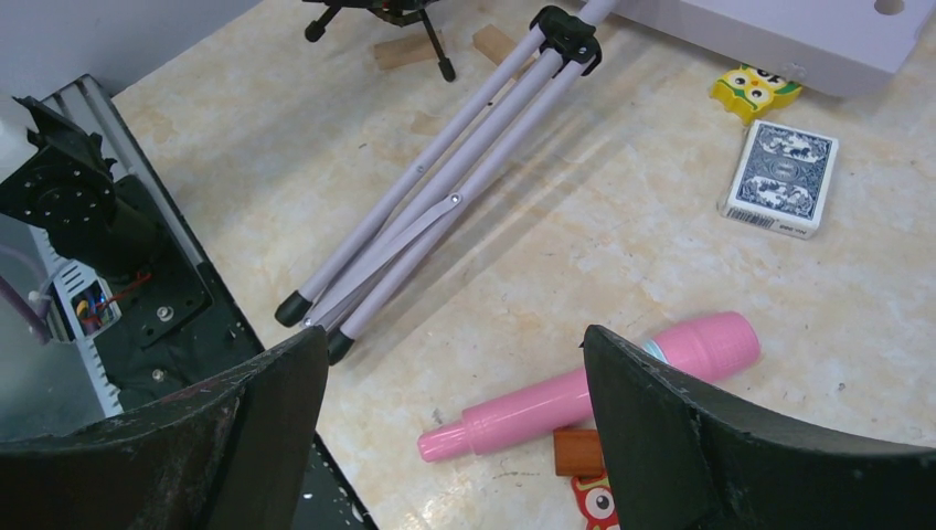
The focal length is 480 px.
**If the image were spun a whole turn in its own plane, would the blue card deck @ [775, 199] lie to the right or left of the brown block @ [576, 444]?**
right

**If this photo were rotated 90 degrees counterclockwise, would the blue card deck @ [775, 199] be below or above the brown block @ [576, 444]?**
above

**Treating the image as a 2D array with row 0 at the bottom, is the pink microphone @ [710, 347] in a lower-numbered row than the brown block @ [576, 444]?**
no

